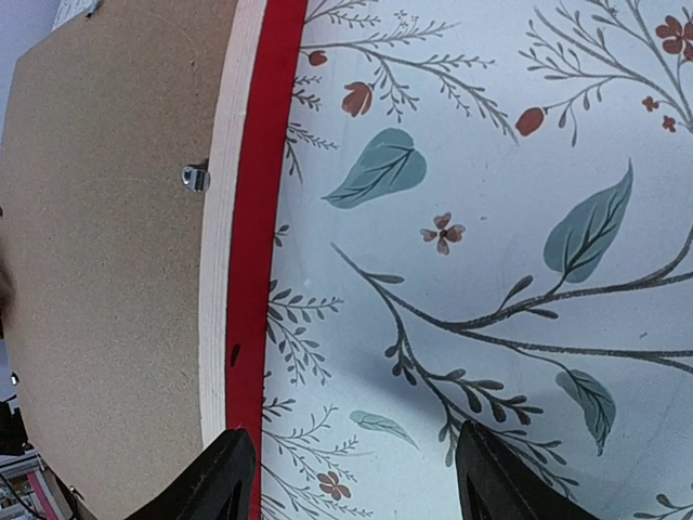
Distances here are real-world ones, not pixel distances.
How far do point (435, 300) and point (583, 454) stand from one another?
0.062 metres

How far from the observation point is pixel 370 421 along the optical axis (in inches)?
4.40

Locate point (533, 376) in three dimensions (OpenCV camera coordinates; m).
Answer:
(0.048, 0.031, 0.085)

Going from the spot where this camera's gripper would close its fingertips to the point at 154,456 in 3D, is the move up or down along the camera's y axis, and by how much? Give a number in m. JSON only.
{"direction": "down", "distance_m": 0.063}

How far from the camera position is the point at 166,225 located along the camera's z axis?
145 mm

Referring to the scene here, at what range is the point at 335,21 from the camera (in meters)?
0.109

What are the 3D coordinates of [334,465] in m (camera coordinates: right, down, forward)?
(-0.005, 0.076, 0.122)

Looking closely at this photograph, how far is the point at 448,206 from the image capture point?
0.095m

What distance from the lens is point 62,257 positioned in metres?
0.188

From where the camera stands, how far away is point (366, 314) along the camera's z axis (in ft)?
0.362

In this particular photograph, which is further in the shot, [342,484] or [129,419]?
[129,419]

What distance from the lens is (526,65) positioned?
0.261ft

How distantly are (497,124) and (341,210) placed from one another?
53mm

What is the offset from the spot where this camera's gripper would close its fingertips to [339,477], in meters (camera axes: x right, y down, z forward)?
(-0.005, 0.029, 0.027)

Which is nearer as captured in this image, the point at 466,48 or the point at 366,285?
the point at 466,48

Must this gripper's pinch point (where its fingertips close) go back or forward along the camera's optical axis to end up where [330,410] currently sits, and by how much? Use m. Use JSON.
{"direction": "forward", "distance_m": 0.027}

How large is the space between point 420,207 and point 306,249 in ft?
0.135

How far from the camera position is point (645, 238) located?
0.223ft

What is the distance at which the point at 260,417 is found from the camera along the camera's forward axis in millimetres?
139

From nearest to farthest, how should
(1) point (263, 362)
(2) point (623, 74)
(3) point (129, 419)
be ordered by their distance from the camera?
(2) point (623, 74) → (1) point (263, 362) → (3) point (129, 419)

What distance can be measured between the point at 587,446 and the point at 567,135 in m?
0.081

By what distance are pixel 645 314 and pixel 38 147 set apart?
1.136 feet

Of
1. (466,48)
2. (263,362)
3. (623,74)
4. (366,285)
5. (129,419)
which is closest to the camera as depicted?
(623,74)

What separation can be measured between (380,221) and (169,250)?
0.095 m

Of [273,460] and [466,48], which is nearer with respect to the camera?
[466,48]

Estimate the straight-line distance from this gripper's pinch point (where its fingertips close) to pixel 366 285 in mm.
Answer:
47

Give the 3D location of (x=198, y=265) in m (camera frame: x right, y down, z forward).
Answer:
(-0.059, 0.003, 0.138)
